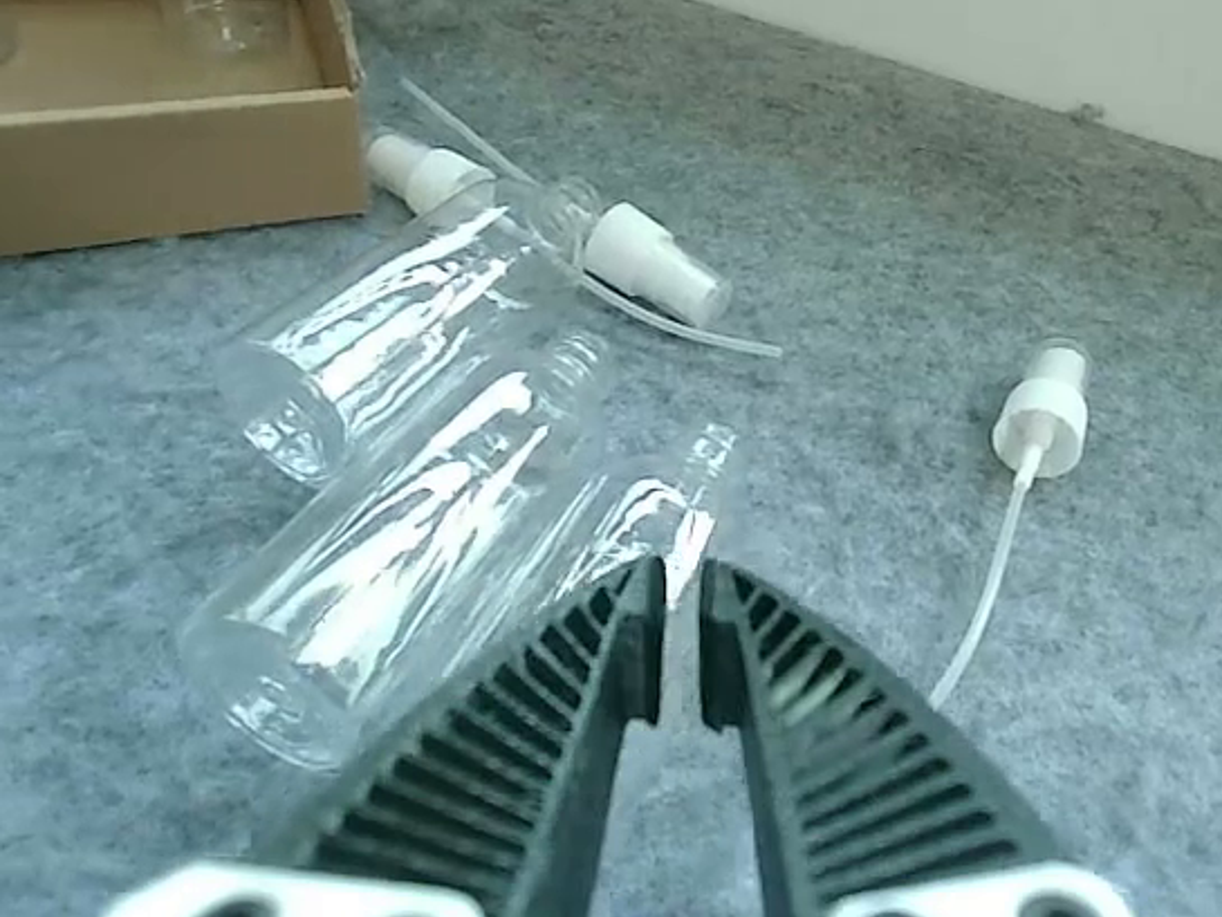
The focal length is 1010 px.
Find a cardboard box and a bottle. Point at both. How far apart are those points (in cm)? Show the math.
Cardboard box: at (137, 133), depth ≈ 25.4 cm
Bottle: at (301, 669), depth ≈ 19.0 cm
Difference in the image plane ≈ 13.6 cm
Depth difference = 25.4 − 19.0 = 6.4 cm
Straight-line distance = √(difference in the image plane² + depth difference²) = √(13.6² + 6.4²) = 15.0 cm
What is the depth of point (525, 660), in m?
0.108
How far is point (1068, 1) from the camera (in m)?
0.396
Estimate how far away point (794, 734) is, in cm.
9.7
